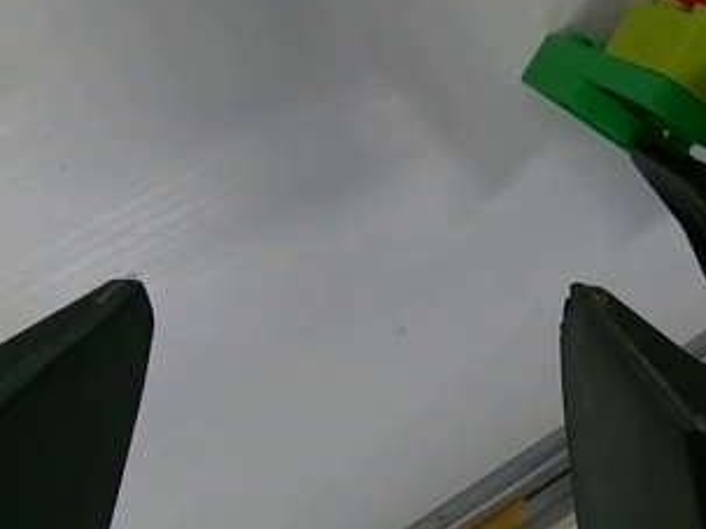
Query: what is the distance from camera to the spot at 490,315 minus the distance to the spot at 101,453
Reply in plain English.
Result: The camera's distance to the spot at 490,315 is greater than its distance to the spot at 101,453 by 220 mm.
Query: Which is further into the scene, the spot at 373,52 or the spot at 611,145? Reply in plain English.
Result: Comparing how far the spot at 373,52 and the spot at 611,145 are from the camera, the farther is the spot at 611,145.
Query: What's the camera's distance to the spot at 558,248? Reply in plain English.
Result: Along the camera's viewing axis, the spot at 558,248 is 347 mm out.
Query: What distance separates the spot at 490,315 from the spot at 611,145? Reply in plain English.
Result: The vector from the spot at 490,315 to the spot at 611,145 has a length of 78 mm.
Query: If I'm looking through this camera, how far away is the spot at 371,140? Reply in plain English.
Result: From the lens, the spot at 371,140 is about 301 mm away.
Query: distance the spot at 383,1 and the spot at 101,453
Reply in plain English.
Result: Measured point to point, the spot at 383,1 and the spot at 101,453 are 193 mm apart.
